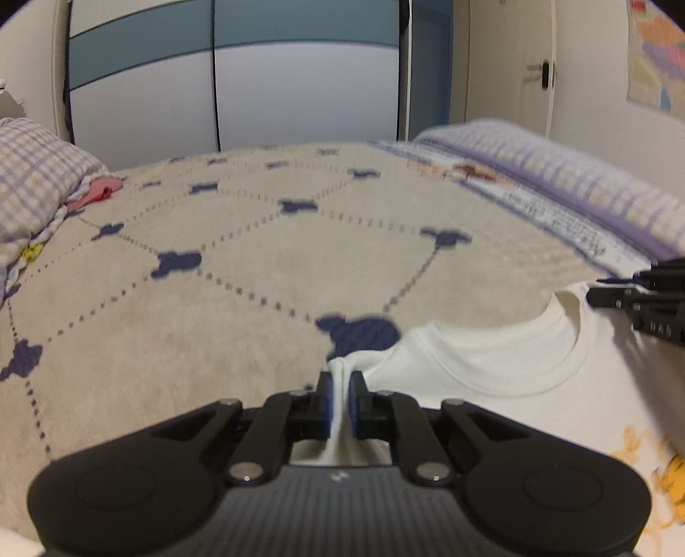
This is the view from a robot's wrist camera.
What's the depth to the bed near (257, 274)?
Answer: Approximately 29.2 centimetres.
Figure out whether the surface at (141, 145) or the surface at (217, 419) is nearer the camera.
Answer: The surface at (217, 419).
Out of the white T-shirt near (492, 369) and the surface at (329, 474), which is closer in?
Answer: The surface at (329, 474).
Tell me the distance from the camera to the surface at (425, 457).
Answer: Approximately 6.5 centimetres.
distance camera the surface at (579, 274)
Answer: Approximately 30.0 centimetres.
